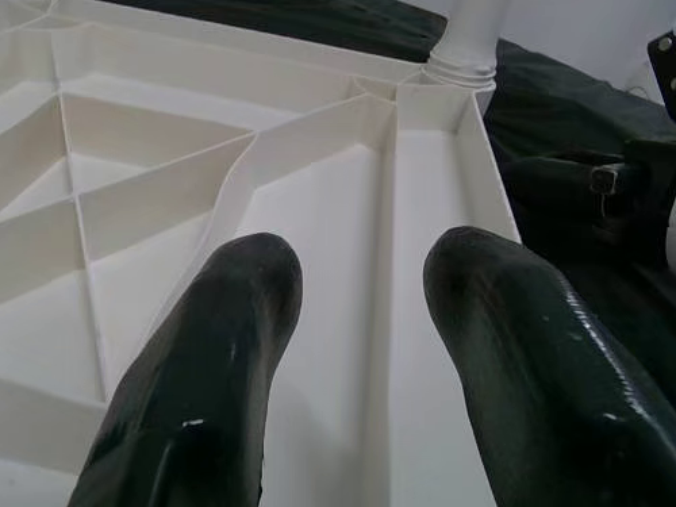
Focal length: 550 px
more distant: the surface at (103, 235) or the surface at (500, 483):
The surface at (103, 235)
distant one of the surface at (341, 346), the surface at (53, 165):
The surface at (53, 165)
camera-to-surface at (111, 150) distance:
9.7 in
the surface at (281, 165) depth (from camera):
10.0 in
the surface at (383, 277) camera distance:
8.1 in
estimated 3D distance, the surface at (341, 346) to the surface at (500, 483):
4.2 in
